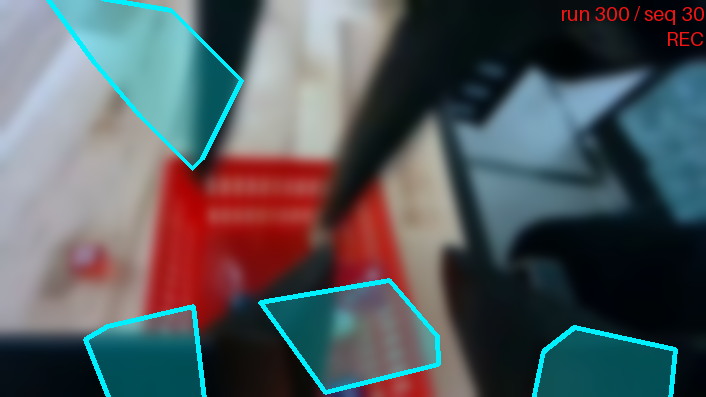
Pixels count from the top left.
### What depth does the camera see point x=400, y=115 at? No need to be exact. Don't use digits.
eighty-one millimetres

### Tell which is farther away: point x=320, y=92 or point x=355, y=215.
point x=320, y=92

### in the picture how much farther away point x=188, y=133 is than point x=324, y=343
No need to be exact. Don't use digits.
one hundred seventy-two millimetres

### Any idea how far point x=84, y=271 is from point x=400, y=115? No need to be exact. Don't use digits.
one hundred ninety-two millimetres

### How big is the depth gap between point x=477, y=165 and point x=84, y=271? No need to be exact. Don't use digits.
one thousand four hundred ninety-nine millimetres

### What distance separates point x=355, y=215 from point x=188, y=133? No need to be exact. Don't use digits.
one hundred forty millimetres

